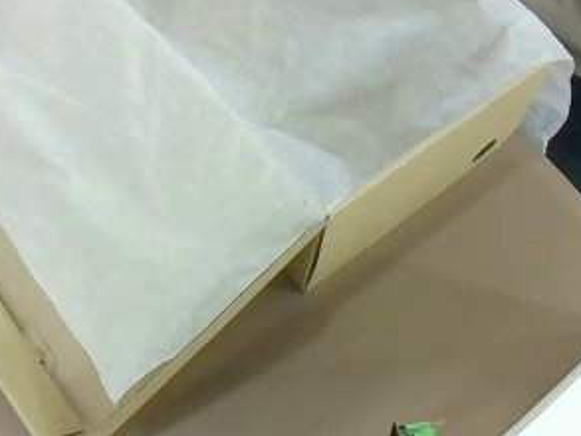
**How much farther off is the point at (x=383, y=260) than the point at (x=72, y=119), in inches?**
Behind the point at (x=72, y=119), at a greater camera distance, sits the point at (x=383, y=260), by 2.9 inches.

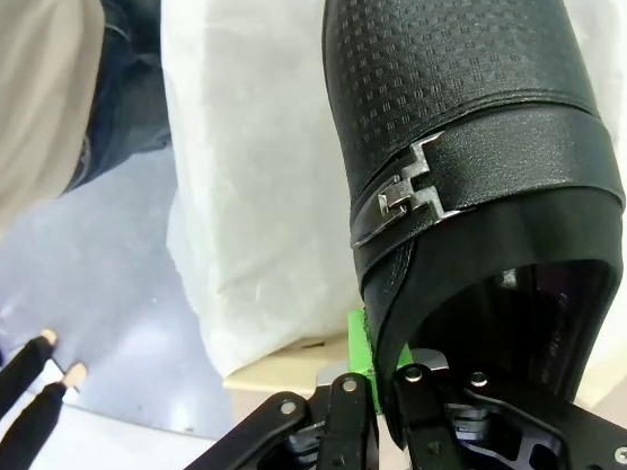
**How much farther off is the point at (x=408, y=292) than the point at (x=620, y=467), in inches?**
Behind the point at (x=620, y=467), at a greater camera distance, sits the point at (x=408, y=292), by 1.6 inches.

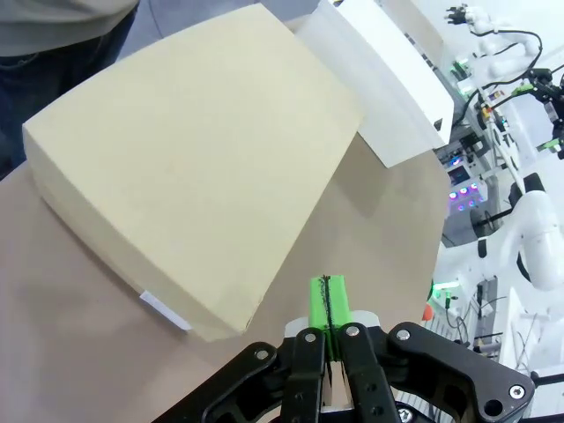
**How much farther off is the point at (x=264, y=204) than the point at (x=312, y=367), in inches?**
Behind the point at (x=312, y=367), at a greater camera distance, sits the point at (x=264, y=204), by 6.7 inches.

